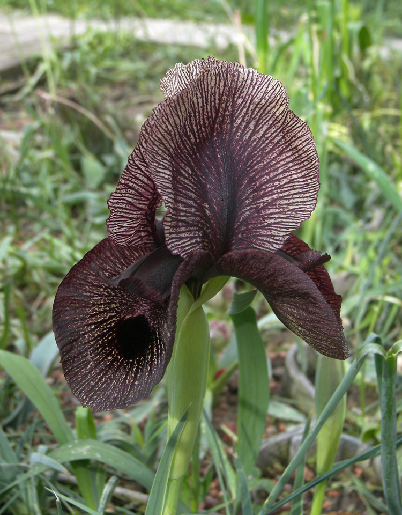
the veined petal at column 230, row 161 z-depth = 29.1 cm.
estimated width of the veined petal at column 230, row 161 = 6.1 cm.
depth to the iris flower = 28.9 cm.
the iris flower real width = 10.6 cm.
